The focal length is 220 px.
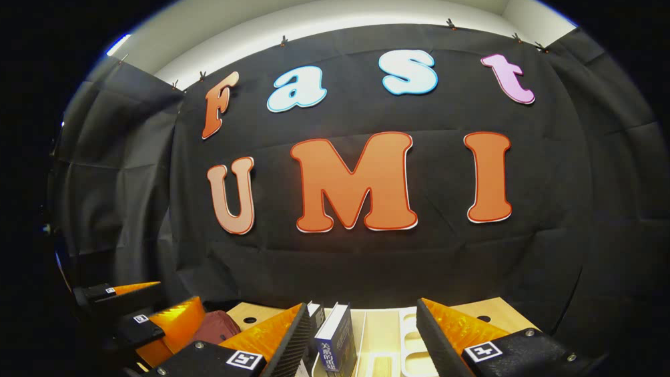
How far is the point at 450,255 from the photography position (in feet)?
1.751

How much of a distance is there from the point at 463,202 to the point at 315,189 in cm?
41.5

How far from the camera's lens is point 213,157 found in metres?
0.773

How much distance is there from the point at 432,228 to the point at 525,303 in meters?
0.613

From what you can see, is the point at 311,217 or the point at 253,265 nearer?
the point at 311,217

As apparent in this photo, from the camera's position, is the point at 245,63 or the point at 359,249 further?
the point at 245,63

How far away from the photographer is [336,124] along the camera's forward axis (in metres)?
0.620

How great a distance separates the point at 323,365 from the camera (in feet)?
0.870

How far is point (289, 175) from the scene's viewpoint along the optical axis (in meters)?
0.653

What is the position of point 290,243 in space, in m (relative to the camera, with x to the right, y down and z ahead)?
(-0.145, 0.196, 0.660)

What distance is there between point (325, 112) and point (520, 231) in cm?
74.2

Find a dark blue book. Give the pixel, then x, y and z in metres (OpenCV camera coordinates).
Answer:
(336, 348), at (-0.005, 0.310, 0.275)

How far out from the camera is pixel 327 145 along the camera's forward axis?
0.609 meters

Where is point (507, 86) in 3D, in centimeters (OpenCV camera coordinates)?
(56.8, -42.8, 47.9)

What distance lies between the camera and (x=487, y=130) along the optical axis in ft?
1.610

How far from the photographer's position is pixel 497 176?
47.8cm

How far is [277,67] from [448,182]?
79.7cm

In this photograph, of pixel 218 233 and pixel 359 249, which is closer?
pixel 359 249

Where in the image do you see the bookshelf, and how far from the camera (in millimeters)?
[420,365], 225 millimeters

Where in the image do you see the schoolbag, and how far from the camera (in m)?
[216,328], 0.428 m
